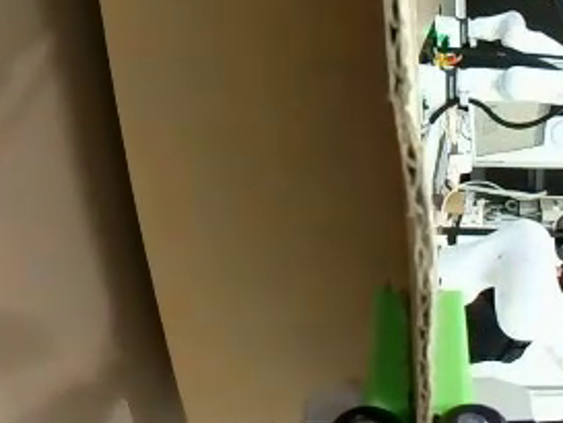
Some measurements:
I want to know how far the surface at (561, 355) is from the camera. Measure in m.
about 1.35 meters

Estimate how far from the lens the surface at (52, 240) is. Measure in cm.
about 25 centimeters

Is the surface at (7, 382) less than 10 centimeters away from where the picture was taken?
no

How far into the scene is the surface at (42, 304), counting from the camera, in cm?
about 25 centimeters

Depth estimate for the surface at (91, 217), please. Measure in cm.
about 27 centimeters

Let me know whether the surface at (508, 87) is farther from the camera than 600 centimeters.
no

